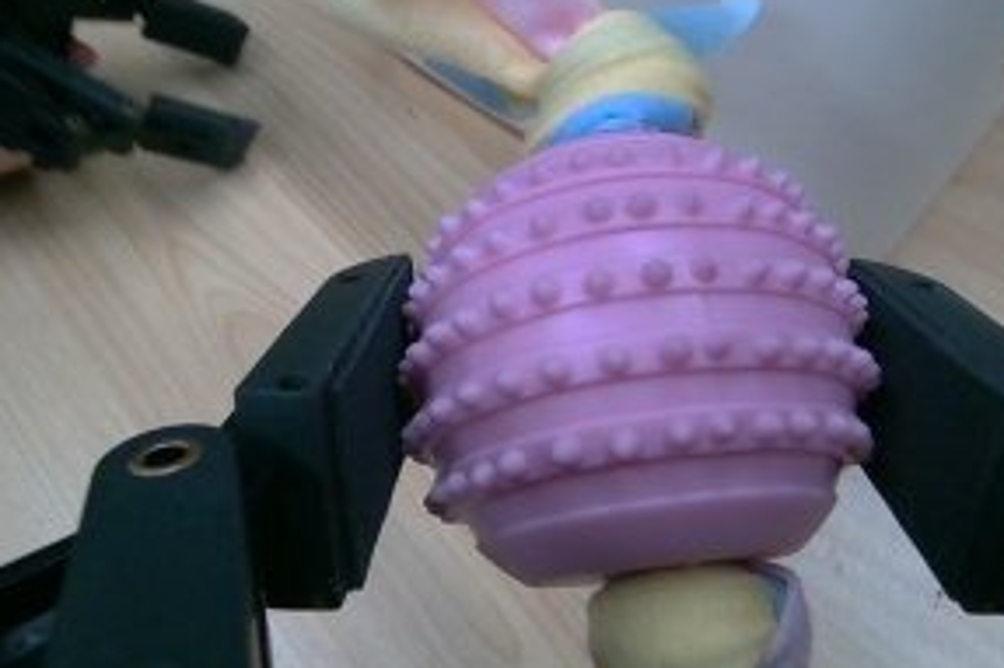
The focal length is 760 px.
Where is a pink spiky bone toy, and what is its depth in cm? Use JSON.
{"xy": [641, 375], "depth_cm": 7.2}
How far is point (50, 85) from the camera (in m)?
0.256
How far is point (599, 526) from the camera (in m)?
0.071
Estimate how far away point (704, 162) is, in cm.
8.2
